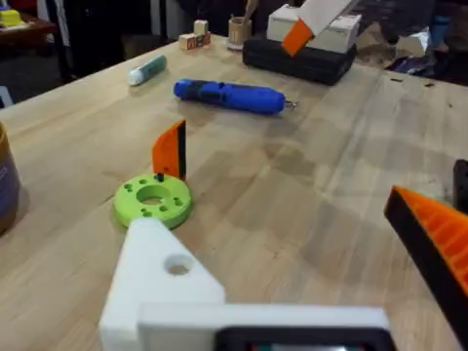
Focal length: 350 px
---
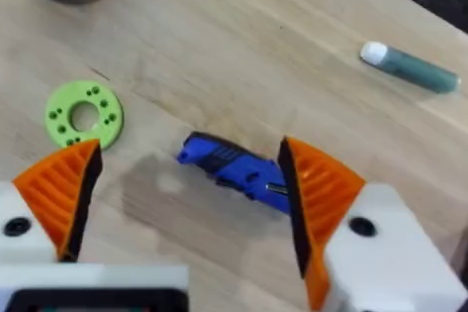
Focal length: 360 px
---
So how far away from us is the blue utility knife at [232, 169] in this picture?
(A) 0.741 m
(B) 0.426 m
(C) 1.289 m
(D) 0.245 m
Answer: B
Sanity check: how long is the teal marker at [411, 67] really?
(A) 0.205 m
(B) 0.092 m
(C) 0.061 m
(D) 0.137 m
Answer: D
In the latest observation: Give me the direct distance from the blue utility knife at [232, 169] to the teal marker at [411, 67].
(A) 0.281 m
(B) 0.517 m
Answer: A
